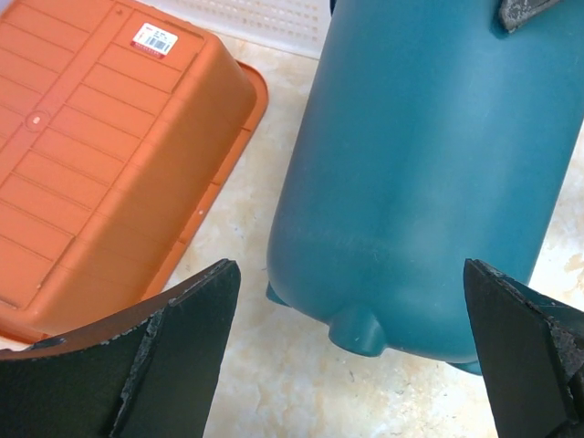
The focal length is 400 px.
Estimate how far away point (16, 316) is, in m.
0.314
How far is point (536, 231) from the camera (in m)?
0.253
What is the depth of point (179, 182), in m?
0.406
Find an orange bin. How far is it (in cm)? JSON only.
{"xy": [110, 102], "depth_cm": 37.1}
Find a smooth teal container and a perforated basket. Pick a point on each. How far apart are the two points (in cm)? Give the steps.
Smooth teal container: at (449, 99), depth ≈ 22.7 cm
Perforated basket: at (285, 25), depth ≈ 49.7 cm
Gap in the image plane ≈ 22.5 cm
Depth gap = 49.7 - 22.7 = 27.0 cm
Distance = √(gap in the image plane² + depth gap²) = √(22.5² + 27.0²) = 35.1 cm
